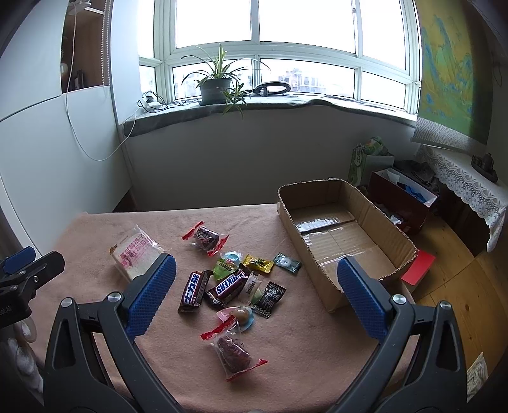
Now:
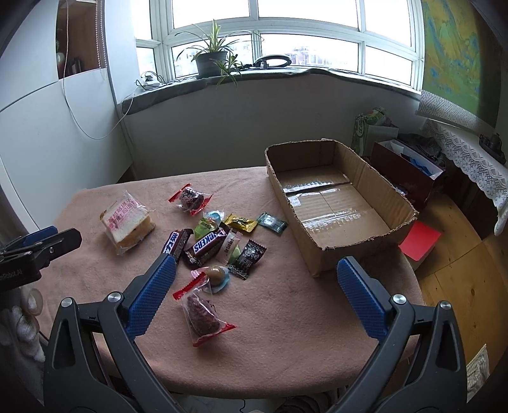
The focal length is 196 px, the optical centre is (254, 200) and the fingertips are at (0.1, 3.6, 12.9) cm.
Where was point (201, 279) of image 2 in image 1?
[230, 322]
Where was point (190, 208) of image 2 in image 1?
[207, 248]
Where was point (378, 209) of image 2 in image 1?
[382, 247]
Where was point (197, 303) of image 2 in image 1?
[231, 344]
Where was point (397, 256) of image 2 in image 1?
[398, 287]
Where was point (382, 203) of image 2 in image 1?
[385, 241]
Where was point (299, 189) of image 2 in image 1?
[310, 228]
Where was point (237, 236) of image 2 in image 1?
[259, 278]
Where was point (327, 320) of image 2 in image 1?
[343, 348]
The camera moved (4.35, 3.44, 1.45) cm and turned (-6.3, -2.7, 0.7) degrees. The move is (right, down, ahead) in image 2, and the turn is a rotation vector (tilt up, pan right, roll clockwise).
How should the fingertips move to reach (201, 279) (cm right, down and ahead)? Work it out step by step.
In image 1: (230, 322)
Lens distortion: large, but it mostly cancels out here
Without the rotation = (230, 322) rotated by (6.3, 2.7, -0.7) degrees = (242, 294)
Parallax in x = 242 - 201 = 41 px
Pixels from centre = 242 - 254 = -12 px
Depth = (focal length * move right - pixels from centre * move ahead) / parallax = (196 * 4.35 - (-12) * 1.45) / 41 = (852.6 - (-17.4)) / 41 = 870 / 41 = 21.2 cm
Right of the camera: about -6.3 cm
Down from the camera: about 9.3 cm
From the fingertips = (right, down, depth) - fingertips = (-6.3, 9.3, 21.2) - (0.1, 3.6, 12.9) = (-6.4, 5.7, 8.3) cm
Would the fingertips close on that exact spot? no
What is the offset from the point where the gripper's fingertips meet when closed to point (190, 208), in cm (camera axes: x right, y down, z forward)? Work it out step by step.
In image 1: (207, 248)
Lens distortion: small
Without the rotation = (207, 248) rotated by (6.3, 2.7, -0.7) degrees = (218, 226)
Parallax in x = 218 - 190 = 28 px
Pixels from centre = 218 - 254 = -36 px
Depth = (focal length * move right - pixels from centre * move ahead) / parallax = (196 * 4.35 - (-36) * 1.45) / 28 = (852.6 - (-52.2)) / 28 = 904.8 / 28 = 32.3 cm
Right of the camera: about -11.0 cm
Down from the camera: about 1.3 cm
From the fingertips = (right, down, depth) - fingertips = (-11.0, 1.3, 32.3) - (0.1, 3.6, 12.9) = (-11.1, -2.3, 19.4) cm
Would the fingertips close on that exact spot? no
